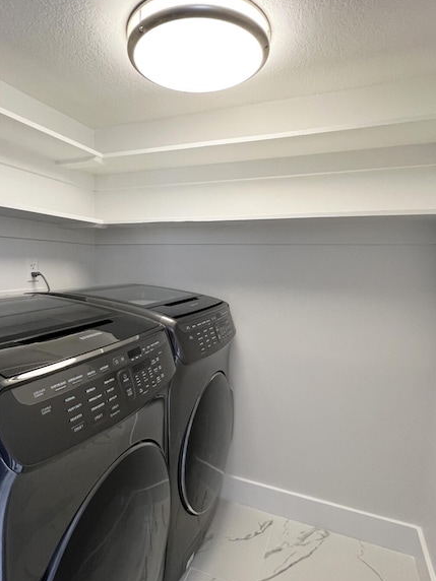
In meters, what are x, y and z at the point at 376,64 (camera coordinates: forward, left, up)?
(1.50, -0.61, 0.87)

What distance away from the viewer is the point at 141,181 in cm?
214

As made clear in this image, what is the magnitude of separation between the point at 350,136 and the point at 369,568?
1.93 meters

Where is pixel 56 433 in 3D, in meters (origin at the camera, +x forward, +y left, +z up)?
(0.64, 0.30, -0.27)

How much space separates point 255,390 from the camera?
2.04m

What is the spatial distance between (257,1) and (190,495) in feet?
5.58

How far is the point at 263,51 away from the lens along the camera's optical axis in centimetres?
119

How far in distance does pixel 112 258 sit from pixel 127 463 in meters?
1.60

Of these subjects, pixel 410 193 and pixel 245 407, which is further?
pixel 245 407

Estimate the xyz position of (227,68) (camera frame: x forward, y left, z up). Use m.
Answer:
(1.22, -0.02, 0.72)

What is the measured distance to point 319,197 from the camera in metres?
1.84

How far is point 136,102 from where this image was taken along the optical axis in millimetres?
1782

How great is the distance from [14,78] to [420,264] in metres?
1.97

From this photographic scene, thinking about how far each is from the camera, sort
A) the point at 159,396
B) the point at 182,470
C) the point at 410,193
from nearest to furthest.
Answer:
the point at 159,396 < the point at 182,470 < the point at 410,193

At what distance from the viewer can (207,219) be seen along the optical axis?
66.1 inches

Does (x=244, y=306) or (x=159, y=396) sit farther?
(x=244, y=306)

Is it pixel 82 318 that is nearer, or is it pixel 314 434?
pixel 82 318

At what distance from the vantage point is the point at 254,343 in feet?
6.64

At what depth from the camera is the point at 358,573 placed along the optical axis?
1666 millimetres

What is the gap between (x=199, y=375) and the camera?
142cm

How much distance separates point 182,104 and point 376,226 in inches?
43.4

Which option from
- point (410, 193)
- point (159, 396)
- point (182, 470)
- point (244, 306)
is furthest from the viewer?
point (244, 306)

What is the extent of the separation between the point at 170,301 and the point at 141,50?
0.93 meters
